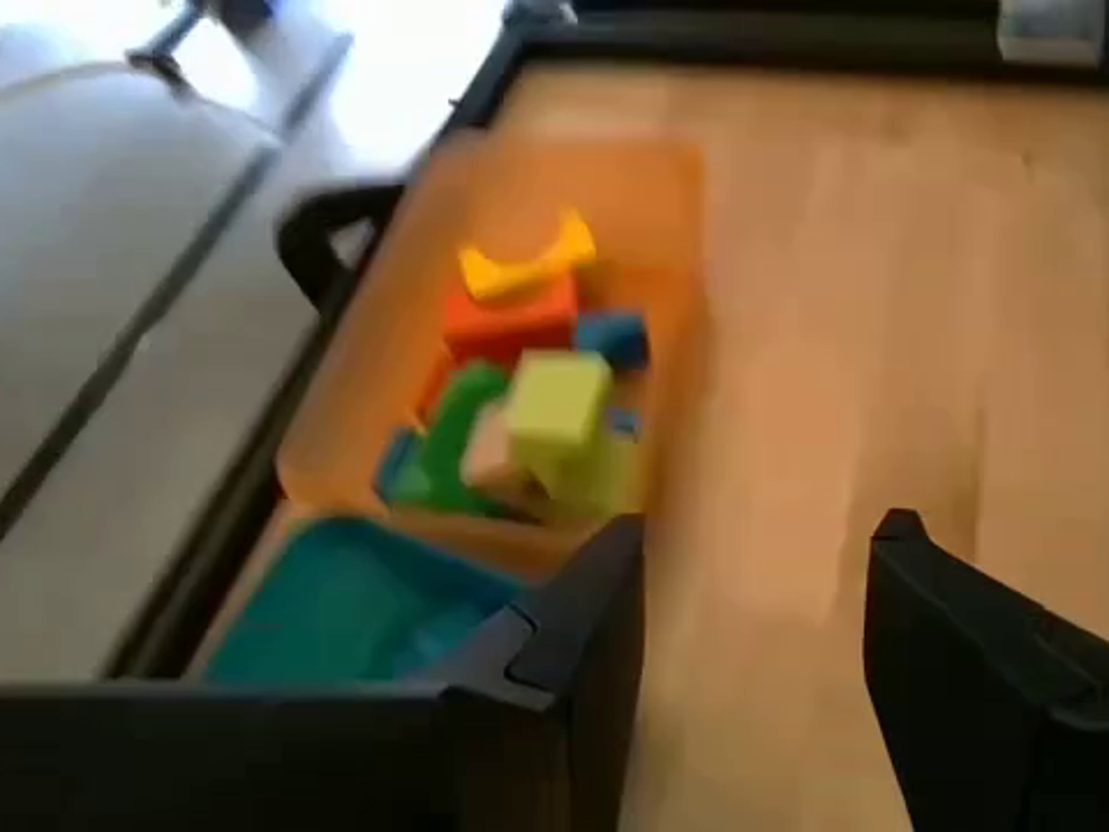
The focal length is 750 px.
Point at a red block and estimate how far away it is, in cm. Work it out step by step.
Location: (516, 324)
Edge pixels: (444, 330), (575, 319)
Apparent size = sqrt((575 - 444)^2 + (330 - 319)^2) = 131 px
True size ≈ 5.9 cm
Depth = focal length * true size / apparent size = 750 * 5.9 / 131 = 33.8 cm
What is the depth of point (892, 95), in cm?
40.8
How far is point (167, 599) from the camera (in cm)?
29.4
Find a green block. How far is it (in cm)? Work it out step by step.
Location: (562, 380)
Edge pixels: (536, 476), (570, 351)
Apparent size = sqrt((570 - 536)^2 + (476 - 351)^2) = 130 px
True size ≈ 4.2 cm
Depth = focal length * true size / apparent size = 750 * 4.2 / 130 = 24.2 cm
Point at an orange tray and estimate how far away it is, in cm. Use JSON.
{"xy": [495, 188], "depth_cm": 35.9}
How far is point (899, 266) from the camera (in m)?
0.35
